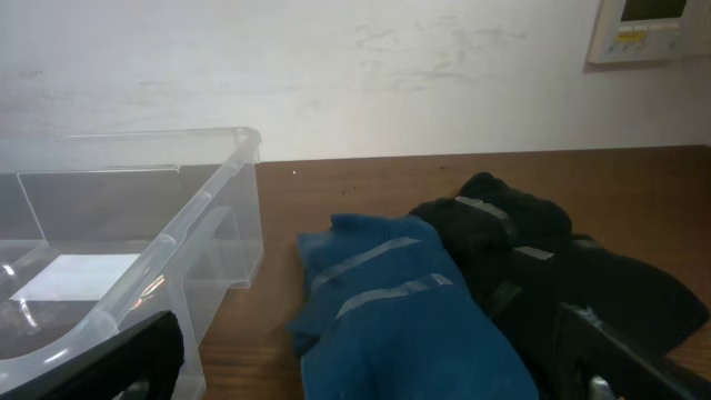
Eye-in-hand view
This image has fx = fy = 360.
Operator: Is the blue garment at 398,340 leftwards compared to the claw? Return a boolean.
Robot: false
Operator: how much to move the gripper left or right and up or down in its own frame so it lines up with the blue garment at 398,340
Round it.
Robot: right by 3 cm / down by 8 cm
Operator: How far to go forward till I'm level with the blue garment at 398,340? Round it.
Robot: approx. 8 cm
